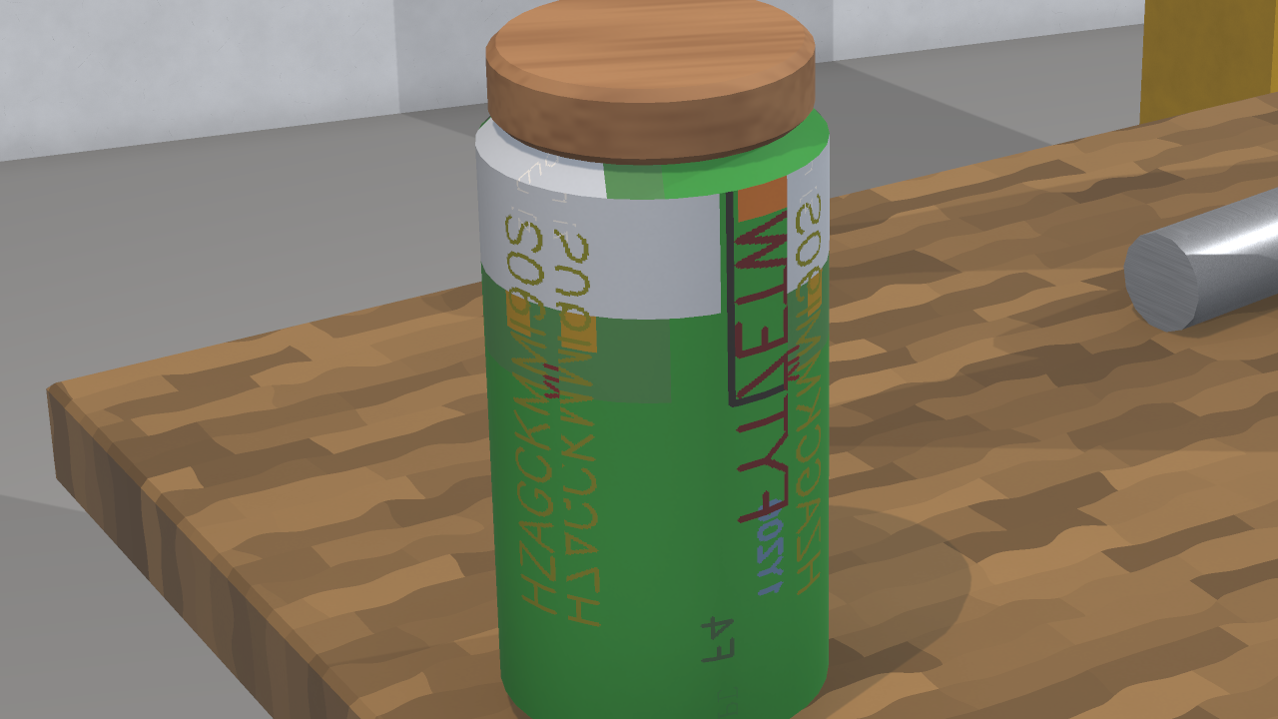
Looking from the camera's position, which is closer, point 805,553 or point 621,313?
point 621,313

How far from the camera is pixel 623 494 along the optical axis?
0.609 m

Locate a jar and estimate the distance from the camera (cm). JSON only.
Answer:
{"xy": [657, 359], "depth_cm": 59.6}

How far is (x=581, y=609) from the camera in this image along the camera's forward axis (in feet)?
2.043

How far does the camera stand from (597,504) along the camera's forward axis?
611 mm

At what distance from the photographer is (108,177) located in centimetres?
308.2

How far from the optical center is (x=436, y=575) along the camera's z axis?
713mm

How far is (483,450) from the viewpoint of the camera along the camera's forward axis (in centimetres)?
77.1

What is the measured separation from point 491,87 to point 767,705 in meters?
0.138

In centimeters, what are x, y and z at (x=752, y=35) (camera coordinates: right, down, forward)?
(2.2, -6.2, 60.4)

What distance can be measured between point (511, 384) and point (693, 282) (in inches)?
1.85

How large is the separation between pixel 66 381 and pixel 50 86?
235.6 cm

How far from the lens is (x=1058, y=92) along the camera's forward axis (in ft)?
10.630

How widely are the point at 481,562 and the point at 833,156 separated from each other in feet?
7.852

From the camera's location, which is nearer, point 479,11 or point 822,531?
point 822,531

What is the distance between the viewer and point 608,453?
0.606m

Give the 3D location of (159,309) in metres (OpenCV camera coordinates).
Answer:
(-0.425, -0.045, 2.784)

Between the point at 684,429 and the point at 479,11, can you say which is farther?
the point at 479,11
